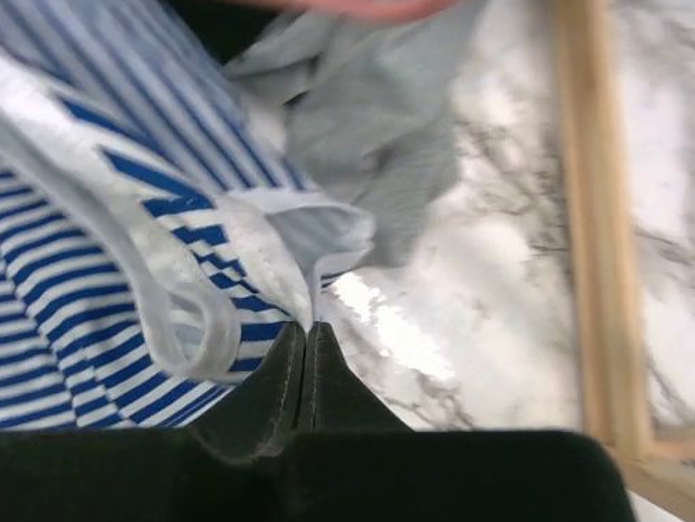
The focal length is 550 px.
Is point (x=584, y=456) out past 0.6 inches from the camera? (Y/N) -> Y
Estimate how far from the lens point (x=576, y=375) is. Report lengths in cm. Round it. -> 31 centimetres
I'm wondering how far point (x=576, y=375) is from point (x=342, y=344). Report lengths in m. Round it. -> 0.14 metres
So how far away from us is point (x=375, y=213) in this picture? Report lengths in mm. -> 288 millimetres
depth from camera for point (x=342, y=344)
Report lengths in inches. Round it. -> 12 inches
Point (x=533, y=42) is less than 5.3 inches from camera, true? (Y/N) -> N
